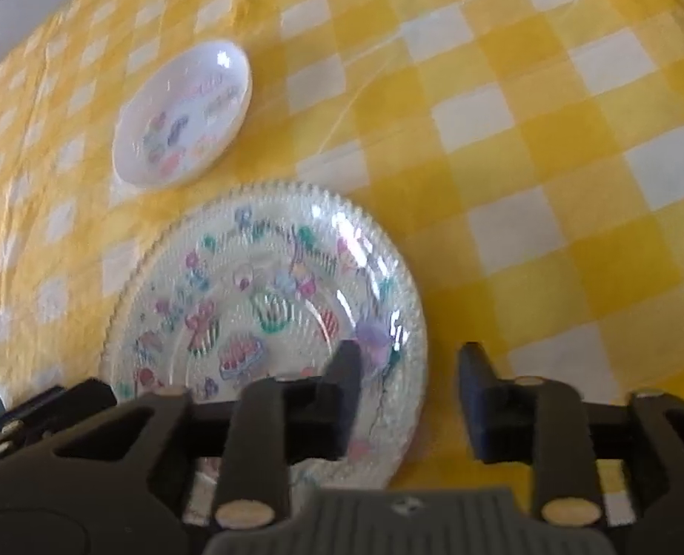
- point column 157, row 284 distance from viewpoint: 9.1 inches.
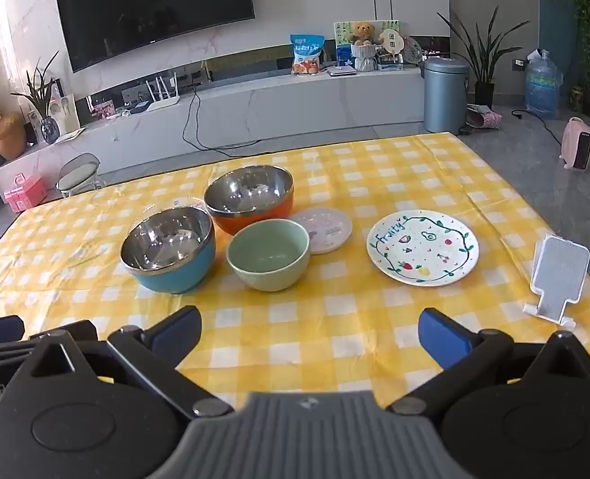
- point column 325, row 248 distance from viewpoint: 16.5 inches.
